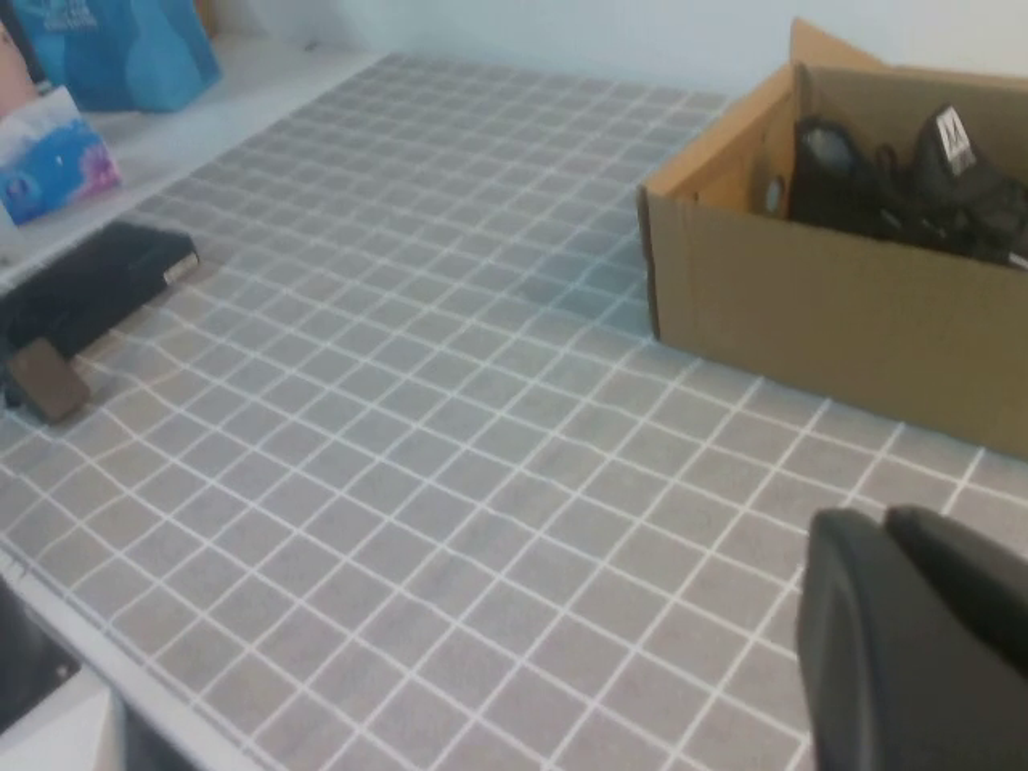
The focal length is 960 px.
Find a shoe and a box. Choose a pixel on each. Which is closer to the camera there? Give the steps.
Shoe: pixel (954, 180), depth ~ 63.0 cm
Box: pixel (905, 333), depth ~ 56.8 cm
Depths: 56.8 < 63.0
Closer to the camera: box
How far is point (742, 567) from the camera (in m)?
0.55
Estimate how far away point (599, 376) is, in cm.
70.1
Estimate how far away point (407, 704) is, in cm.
51.9
